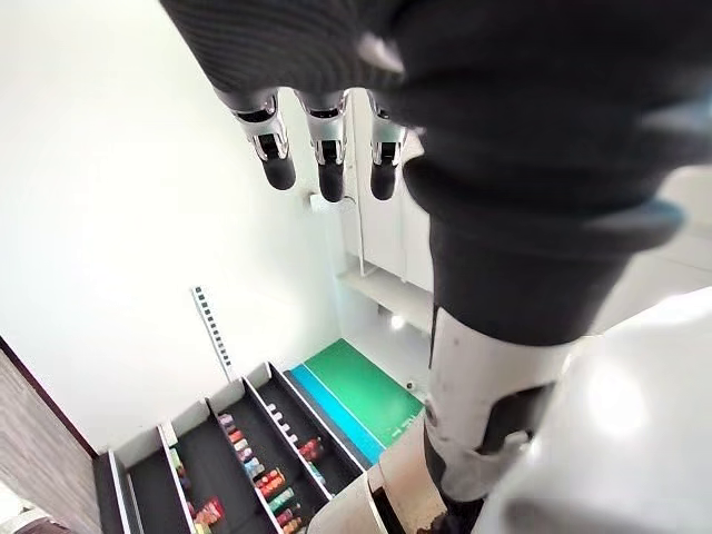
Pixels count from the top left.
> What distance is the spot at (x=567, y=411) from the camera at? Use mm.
Roughly 155 millimeters from the viewpoint.
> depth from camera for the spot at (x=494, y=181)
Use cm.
It's about 6.6 centimeters away.
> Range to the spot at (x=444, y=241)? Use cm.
Depth: 8.4 centimeters.
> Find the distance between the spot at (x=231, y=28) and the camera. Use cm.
It's about 6.7 centimeters away.
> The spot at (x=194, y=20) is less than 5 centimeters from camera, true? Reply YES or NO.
NO
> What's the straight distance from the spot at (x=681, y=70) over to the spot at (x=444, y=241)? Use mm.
About 50 millimeters, straight-line.
